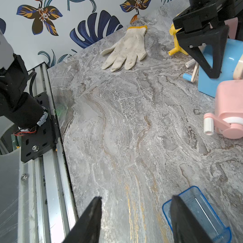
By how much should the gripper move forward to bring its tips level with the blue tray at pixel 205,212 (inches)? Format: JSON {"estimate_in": 2.2}
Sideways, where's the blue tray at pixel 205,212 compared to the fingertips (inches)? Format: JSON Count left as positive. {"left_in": -3.2}
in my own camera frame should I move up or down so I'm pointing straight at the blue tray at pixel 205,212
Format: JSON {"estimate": "down"}
